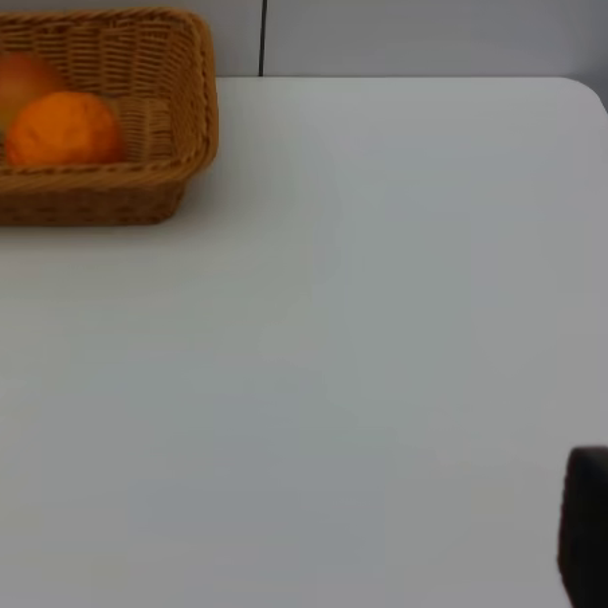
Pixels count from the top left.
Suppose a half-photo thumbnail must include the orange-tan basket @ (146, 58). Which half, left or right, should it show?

left

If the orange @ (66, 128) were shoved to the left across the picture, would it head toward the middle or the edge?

the edge

